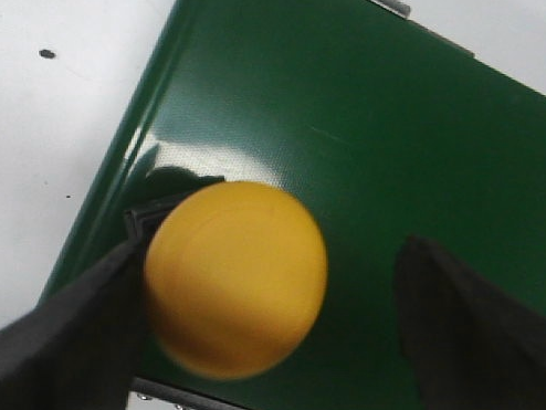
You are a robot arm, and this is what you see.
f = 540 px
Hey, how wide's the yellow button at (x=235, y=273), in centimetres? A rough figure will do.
4 cm
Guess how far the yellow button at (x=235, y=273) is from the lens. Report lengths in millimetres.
108 mm
